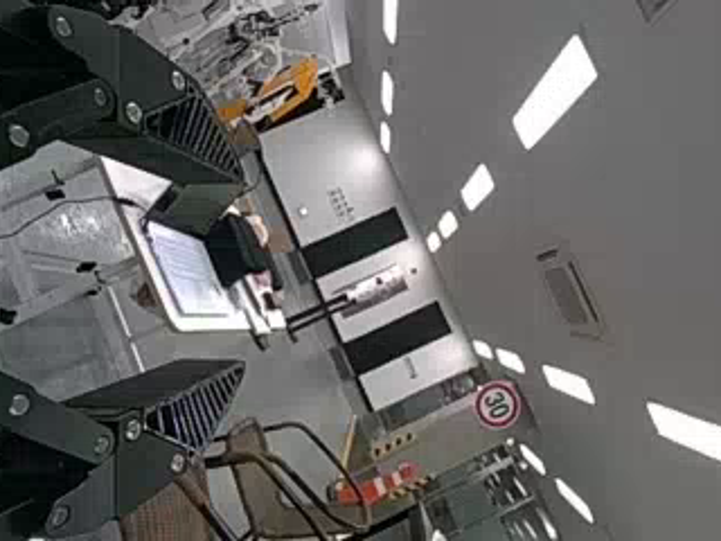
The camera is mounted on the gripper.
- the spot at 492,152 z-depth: 465 centimetres
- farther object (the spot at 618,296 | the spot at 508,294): The spot at 508,294
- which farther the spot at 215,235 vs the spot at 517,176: The spot at 517,176
